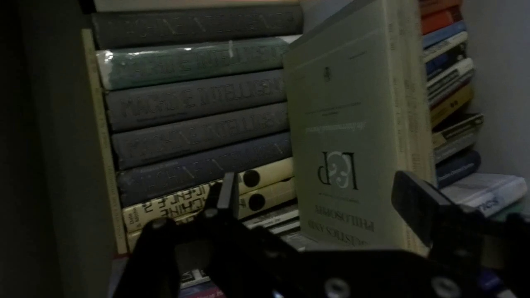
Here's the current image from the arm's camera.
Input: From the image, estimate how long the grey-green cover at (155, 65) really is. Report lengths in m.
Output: around 0.212 m
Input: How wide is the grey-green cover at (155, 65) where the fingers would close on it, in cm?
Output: Just about 4.0 cm.
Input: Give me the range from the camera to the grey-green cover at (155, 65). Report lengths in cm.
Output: About 31.1 cm from the camera.
